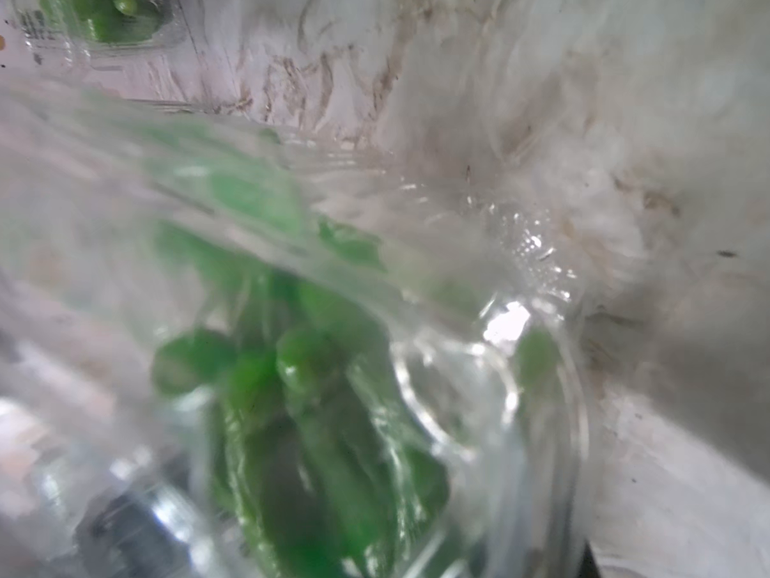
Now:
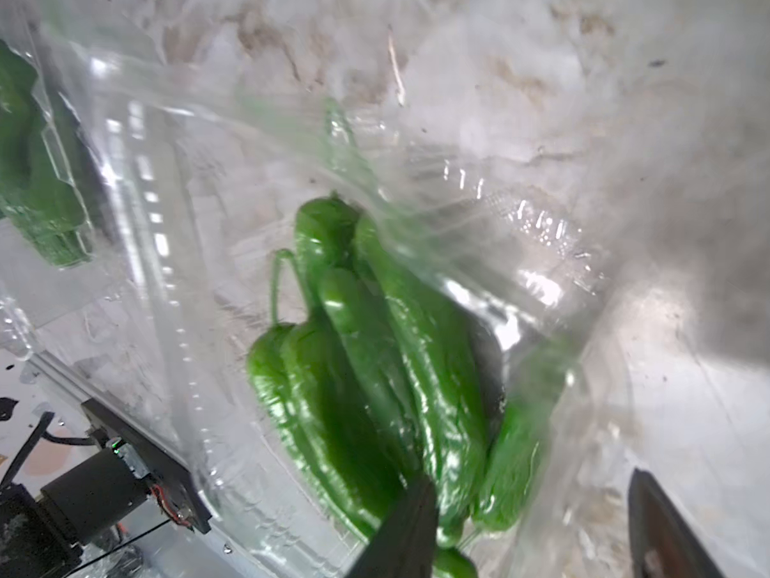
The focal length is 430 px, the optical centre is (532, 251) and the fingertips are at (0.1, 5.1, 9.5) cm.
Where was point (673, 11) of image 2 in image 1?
[745, 205]
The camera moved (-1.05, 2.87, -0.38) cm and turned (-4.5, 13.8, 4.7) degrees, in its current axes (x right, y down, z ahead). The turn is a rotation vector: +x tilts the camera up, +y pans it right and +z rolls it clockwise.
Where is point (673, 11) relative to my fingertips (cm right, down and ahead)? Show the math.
Match in image 1: (745, 205)
Lens distortion: small, but non-square pixels can throw off triangulation
Estimated depth ≈ 8.7 cm
Right of the camera ≈ 2.8 cm
Down from the camera ≈ -4.5 cm
From the fingertips = (right, down, depth) − fingertips = (2.8, -4.5, 8.7) − (0.1, 5.1, 9.5) = (2.7, -9.6, -0.8) cm
Between the fingers? no
